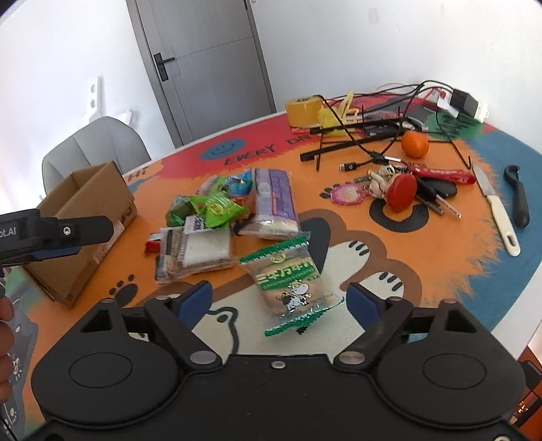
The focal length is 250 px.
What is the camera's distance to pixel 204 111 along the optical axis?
1.796 meters

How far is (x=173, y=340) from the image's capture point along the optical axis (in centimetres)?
6.2

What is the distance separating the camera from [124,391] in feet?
0.125

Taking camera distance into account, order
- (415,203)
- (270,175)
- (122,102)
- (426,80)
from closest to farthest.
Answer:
(415,203), (270,175), (426,80), (122,102)

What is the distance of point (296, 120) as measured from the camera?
0.486 meters

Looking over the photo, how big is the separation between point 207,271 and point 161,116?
1.875m

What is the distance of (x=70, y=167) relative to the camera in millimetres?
738

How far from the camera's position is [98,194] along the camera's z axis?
28.4cm

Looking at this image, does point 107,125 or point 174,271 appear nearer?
point 174,271

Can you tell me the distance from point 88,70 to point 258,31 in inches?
52.63

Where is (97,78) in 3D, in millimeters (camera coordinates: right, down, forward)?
(-1344, -1076, 1279)

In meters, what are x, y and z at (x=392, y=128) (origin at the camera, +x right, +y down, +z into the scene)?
(0.207, -0.172, 0.406)

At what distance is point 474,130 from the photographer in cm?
37.3

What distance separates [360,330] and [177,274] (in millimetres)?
175

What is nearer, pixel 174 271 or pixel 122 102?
pixel 174 271

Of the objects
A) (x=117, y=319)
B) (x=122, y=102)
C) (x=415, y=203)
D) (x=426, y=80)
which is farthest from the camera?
(x=122, y=102)

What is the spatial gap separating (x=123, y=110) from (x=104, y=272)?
181.9 cm

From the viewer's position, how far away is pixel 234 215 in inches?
9.18

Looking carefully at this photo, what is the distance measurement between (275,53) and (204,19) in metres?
0.652

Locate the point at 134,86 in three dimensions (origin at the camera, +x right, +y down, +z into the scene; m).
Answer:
(-1.072, -1.020, 1.464)

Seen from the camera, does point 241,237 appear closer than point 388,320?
No

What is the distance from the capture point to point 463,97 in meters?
0.357

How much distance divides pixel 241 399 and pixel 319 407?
1.6 centimetres
